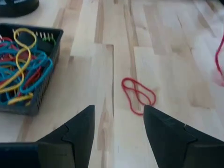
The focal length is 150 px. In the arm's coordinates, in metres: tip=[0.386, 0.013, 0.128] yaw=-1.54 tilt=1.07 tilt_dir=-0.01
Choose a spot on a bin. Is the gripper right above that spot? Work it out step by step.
Bin: at (7, 70)
Going straight down, the gripper lands at: (107, 158)
Gap right in the picture ~ -0.140 m
Gap up in the picture ~ 0.091 m
Picture right, in the arm's axes = (cos(yaw), sin(yaw)) = (cos(-1.54), sin(-1.54)) = (0.031, -1.000)
Picture up, in the arm's axes = (-sin(yaw), cos(yaw)) = (1.000, 0.031)
Move = gap right * picture right + gap up * picture up = -0.140 * (0.031, -1.000) + 0.091 * (1.000, 0.031) = (0.087, 0.143) m
Goal = tip + move = (0.386, 0.013) + (0.087, 0.143) = (0.473, 0.156) m
Distance to move = sqrt(0.087**2 + 0.143**2) = 0.167 m
Lined up (within 0.02 m)? 0.167 >= 0.02, so no
